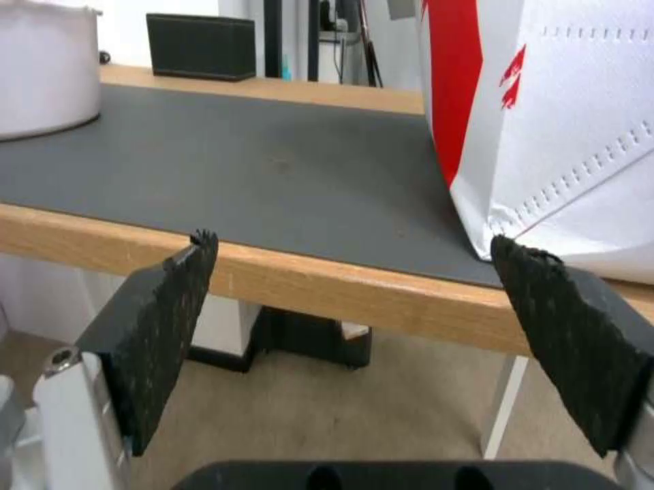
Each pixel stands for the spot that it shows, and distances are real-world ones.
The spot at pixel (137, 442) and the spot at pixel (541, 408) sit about 1404 millimeters from each other.
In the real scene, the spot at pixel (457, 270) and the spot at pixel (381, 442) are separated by 940 millimeters, point to point.
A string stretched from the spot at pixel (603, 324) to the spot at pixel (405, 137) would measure 394 millimeters.
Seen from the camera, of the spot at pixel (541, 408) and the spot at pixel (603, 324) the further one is the spot at pixel (541, 408).
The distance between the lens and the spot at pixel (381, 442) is 1040 millimeters.
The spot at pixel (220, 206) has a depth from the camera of 276 millimeters.
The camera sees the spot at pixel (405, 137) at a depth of 452 millimeters.
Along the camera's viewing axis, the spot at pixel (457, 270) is 218 millimeters out.
